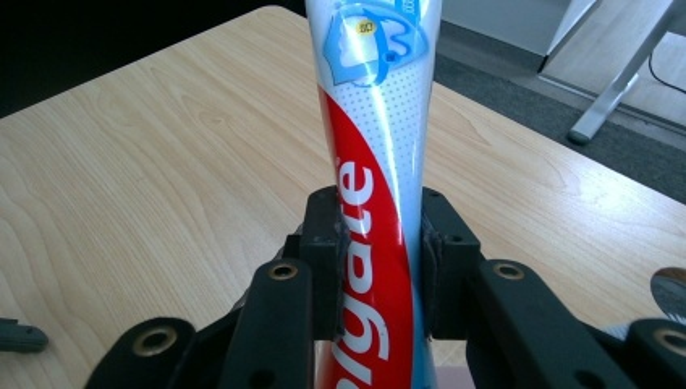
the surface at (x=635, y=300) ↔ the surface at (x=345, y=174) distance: 257 millimeters.
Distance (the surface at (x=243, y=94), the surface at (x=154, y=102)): 93 millimeters.
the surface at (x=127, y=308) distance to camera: 235 millimeters.
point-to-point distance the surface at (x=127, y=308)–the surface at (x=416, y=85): 247 millimeters.
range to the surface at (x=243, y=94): 373 millimeters.
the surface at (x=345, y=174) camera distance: 81 millimeters.
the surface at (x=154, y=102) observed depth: 369 millimeters.
